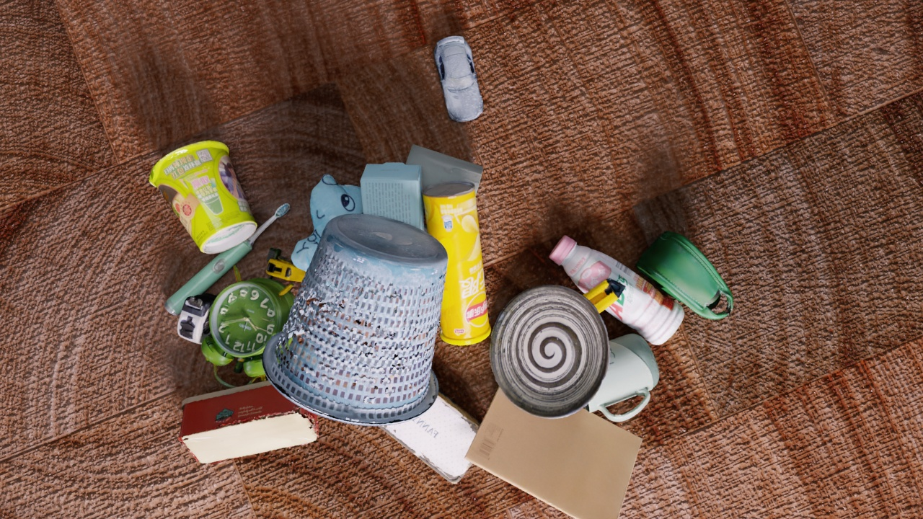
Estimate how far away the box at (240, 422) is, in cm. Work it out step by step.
Edge pixels: (182, 442), (314, 416)
Actual size parallel to the image plane ≈ 18.0 cm
Size in the image = √((314 − 182)² + (442 − 416)²) = 135 px
Focal length ≈ 660 px
Depth = focal length × actual size ÷ size in the image = 660 × 18.0 ÷ 135 = 88.0 cm
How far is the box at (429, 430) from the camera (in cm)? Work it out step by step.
Edge pixels: (387, 424), (457, 482)
Actual size parallel to the image plane ≈ 12.6 cm
Size in the image = √((457 − 387)² + (482 − 424)²) = 91 px
Depth = focal length × actual size ÷ size in the image = 660 × 12.6 ÷ 91 = 91.4 cm
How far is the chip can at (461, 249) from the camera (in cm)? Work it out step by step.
Edge pixels: (448, 182), (465, 346)
Actual size parallel to the image plane ≈ 22.0 cm
Size in the image = √((465 − 448)² + (346 − 182)²) = 165 px
Depth = focal length × actual size ÷ size in the image = 660 × 22.0 ÷ 165 = 88.0 cm
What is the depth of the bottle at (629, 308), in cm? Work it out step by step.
Edge pixels: (557, 244), (676, 332)
Actual size parallel to the image plane ≈ 20.7 cm
Size in the image = √((676 − 557)² + (332 − 244)²) = 148 px
Depth = focal length × actual size ÷ size in the image = 660 × 20.7 ÷ 148 = 92.3 cm
